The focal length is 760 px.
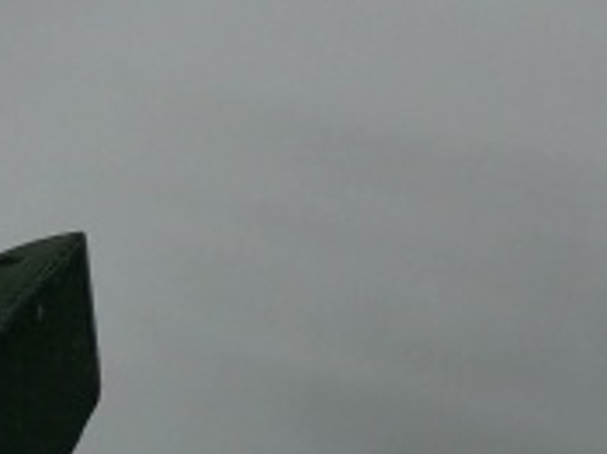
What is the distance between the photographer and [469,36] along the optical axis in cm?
20.2

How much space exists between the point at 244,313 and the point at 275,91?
6.3cm

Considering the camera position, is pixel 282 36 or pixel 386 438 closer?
pixel 386 438

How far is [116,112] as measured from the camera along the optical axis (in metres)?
0.184

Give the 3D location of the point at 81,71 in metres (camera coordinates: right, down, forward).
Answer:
(-0.055, -0.039, 0.191)

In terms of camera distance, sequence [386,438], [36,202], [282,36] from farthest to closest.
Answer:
[282,36], [36,202], [386,438]

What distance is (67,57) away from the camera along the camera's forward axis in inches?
7.65

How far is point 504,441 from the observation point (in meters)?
0.138

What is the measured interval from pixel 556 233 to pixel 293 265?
0.059m

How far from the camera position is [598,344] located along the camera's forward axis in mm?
149

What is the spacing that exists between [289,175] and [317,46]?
4.4cm

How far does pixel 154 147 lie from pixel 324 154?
40mm

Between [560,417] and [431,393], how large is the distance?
2.5 centimetres

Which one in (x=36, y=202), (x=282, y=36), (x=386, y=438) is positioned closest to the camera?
(x=386, y=438)

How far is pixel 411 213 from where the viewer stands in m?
0.167

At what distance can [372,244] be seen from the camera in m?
0.163

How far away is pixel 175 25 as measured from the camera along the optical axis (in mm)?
202

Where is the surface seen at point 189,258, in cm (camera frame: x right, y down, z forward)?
(-2.4, 0.7, 16.0)

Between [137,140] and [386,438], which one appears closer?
[386,438]

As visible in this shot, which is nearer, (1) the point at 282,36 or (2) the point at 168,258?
(2) the point at 168,258

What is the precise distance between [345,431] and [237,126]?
0.257 ft

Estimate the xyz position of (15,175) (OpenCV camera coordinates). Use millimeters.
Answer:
(-65, -12, 172)

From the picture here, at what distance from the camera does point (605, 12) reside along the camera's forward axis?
20.9 centimetres
